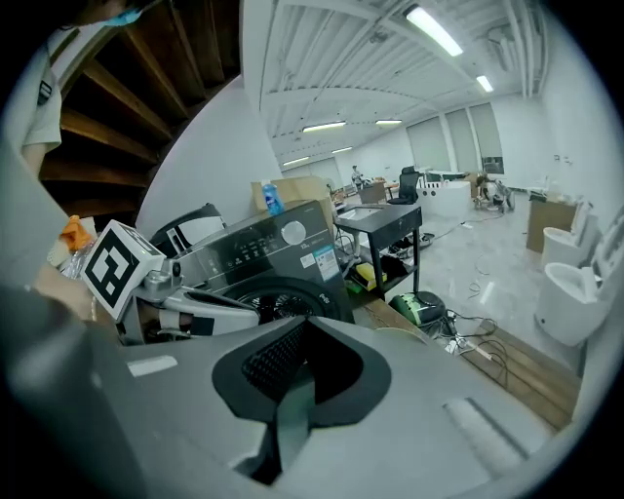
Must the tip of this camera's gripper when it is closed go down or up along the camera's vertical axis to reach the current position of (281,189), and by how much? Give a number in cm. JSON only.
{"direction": "up", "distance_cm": 44.5}

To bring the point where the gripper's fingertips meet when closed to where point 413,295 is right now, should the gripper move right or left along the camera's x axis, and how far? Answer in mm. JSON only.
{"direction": "right", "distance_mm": 752}

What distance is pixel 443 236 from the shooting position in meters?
1.74

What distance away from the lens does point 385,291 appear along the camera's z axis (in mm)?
976

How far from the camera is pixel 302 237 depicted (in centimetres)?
38.7

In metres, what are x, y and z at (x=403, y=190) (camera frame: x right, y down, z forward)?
(1.918, -1.143, 2.689)

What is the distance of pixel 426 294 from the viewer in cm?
88.6

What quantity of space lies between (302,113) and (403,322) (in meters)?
3.85

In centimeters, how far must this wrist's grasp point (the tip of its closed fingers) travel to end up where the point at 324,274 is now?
34.3

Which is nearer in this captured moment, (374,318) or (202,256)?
(202,256)

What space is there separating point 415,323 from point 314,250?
0.89 metres

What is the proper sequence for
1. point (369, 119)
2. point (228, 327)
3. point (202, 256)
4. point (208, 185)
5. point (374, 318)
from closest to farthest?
point (228, 327) → point (202, 256) → point (374, 318) → point (208, 185) → point (369, 119)

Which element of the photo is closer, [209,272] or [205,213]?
[209,272]

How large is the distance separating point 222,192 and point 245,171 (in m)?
0.32

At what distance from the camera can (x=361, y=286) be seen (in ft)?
3.67

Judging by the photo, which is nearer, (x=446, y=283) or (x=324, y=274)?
(x=324, y=274)

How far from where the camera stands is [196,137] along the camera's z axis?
1047mm

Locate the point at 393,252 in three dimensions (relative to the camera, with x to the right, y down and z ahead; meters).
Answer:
(1.091, 0.102, 1.811)

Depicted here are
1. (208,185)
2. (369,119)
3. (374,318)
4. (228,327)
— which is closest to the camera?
(228,327)

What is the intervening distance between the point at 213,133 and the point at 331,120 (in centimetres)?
337.1

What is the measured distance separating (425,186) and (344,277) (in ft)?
8.82

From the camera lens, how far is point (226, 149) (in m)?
1.23

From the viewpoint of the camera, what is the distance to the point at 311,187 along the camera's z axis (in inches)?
41.23

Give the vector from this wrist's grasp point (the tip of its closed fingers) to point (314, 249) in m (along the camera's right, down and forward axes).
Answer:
(0.016, -0.039, 0.314)

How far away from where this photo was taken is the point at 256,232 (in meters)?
0.37

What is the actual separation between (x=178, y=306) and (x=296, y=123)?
410.9cm

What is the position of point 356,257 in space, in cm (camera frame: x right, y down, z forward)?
(40.7, 11.4, 129.6)
